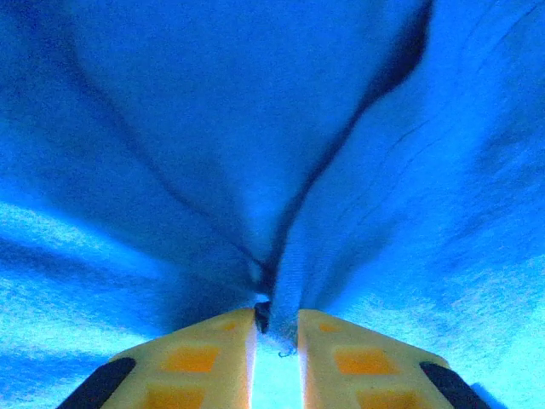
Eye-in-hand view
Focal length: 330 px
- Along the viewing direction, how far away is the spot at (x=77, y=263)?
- The spot at (x=77, y=263) sits about 0.087 m away.
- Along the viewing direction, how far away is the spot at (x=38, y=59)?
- The spot at (x=38, y=59) sits about 0.069 m away.
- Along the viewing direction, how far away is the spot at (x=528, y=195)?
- The spot at (x=528, y=195) sits about 0.108 m away.
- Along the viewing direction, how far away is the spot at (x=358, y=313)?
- The spot at (x=358, y=313) sits about 0.113 m away.
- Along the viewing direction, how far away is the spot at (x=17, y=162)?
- The spot at (x=17, y=162) sits about 0.073 m away.
